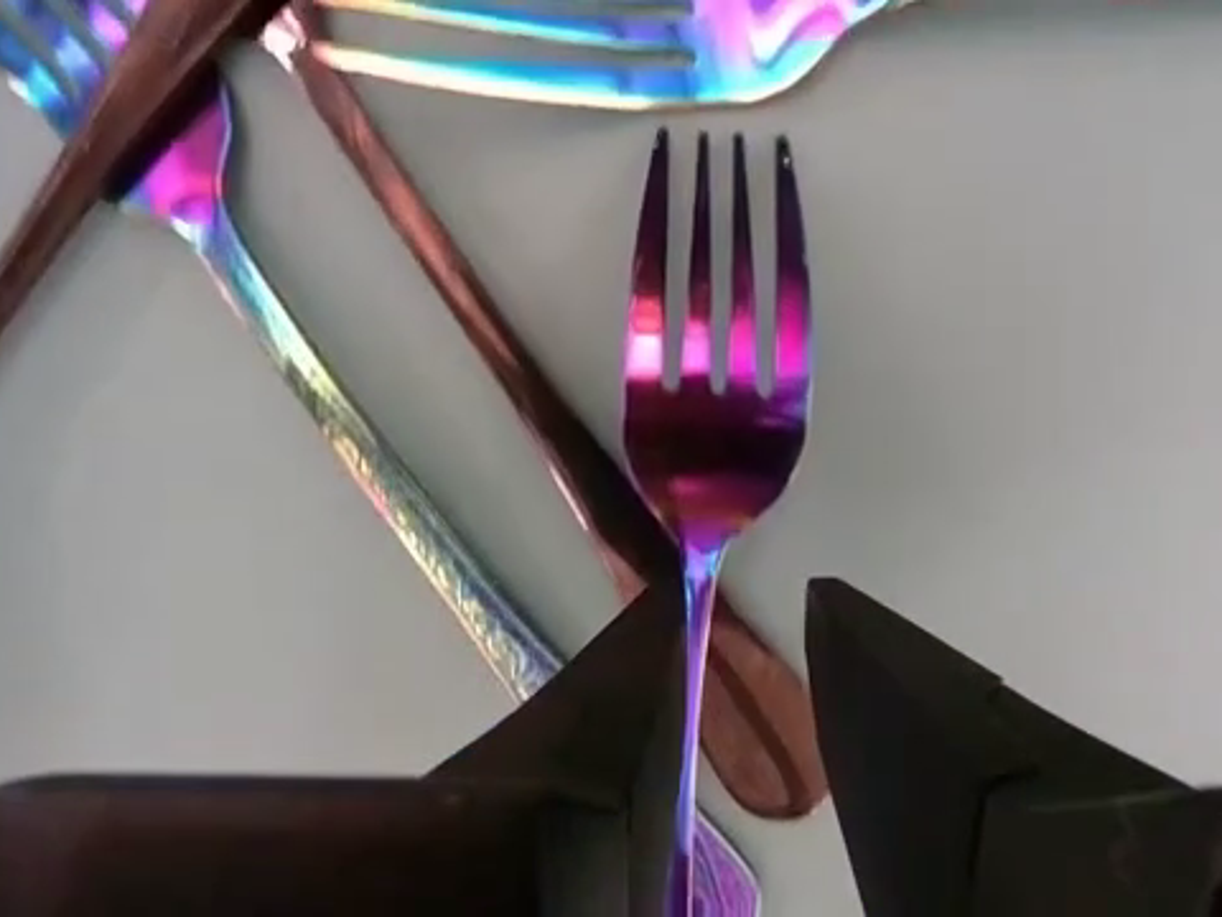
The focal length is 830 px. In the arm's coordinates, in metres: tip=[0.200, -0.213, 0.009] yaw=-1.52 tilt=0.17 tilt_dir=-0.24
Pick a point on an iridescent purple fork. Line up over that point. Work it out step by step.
Iridescent purple fork: pixel (714, 449)
Where the gripper would land: (726, 569)
Offset right in the picture ≈ -0.004 m
Offset up in the picture ≈ 0.021 m
Picture right, in the arm's axes = (cos(yaw), sin(yaw)) = (cos(-1.52), sin(-1.52)) = (0.051, -0.999)
Picture up, in the arm's axes = (-sin(yaw), cos(yaw)) = (0.999, 0.051)
Move = offset right · picture right + offset up · picture up = -0.004 · (0.051, -0.999) + 0.021 · (0.999, 0.051) = (0.021, 0.005) m
Goal = tip + move = (0.200, -0.213) + (0.021, 0.005) = (0.221, -0.208) m
Length of the move = √(0.021² + 0.005²) = 0.022 m
Lined up to begin with (within 0.02 m)? 0.022 ≥ 0.02, so no
